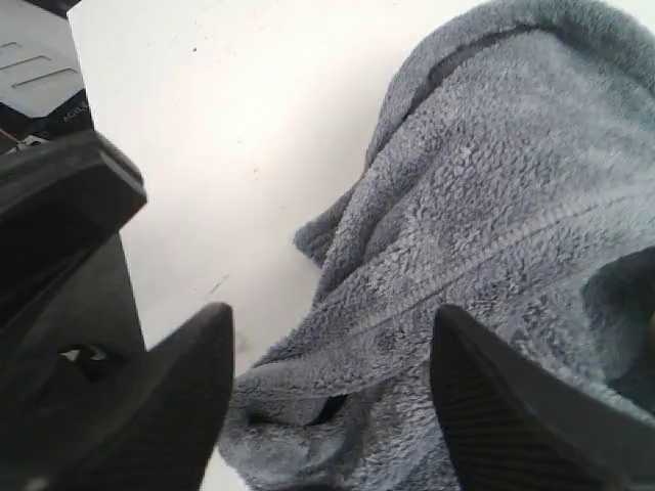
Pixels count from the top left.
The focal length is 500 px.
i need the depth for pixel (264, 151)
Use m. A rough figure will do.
0.37

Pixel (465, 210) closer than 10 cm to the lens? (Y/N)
N

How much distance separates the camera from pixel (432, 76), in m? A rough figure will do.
0.23

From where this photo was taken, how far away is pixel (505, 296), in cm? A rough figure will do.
17

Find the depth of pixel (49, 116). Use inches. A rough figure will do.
63

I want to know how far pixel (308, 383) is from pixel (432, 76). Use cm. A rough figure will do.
15

